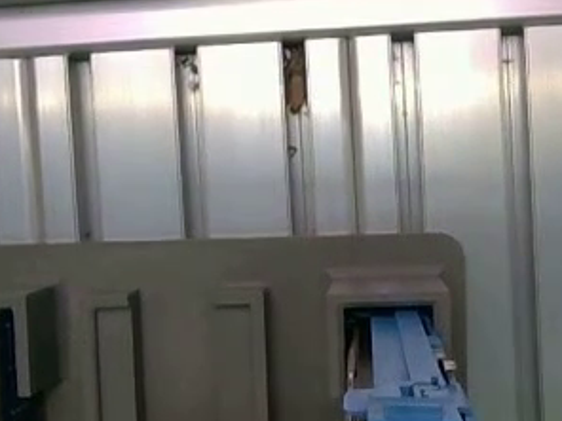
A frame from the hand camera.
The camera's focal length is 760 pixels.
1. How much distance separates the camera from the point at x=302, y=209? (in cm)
28.0 centimetres or so.
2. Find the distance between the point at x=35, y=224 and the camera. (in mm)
I'd say 291 millimetres.
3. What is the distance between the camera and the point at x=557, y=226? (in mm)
Somewhere near 267 millimetres.
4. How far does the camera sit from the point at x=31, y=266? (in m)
Approximately 0.284 metres.
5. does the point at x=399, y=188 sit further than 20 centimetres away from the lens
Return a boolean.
true
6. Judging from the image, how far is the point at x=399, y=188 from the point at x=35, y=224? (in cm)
Around 13.7 centimetres.
